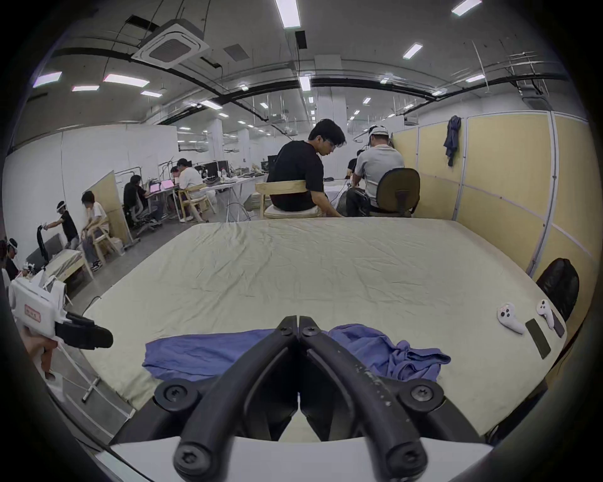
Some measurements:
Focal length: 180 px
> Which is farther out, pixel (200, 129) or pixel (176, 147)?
pixel (200, 129)
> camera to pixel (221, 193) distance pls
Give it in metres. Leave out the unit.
6.11
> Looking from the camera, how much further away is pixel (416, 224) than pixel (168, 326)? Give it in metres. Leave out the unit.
0.55
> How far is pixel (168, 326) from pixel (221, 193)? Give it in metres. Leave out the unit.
6.62
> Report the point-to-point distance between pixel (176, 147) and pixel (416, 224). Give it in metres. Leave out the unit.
7.51
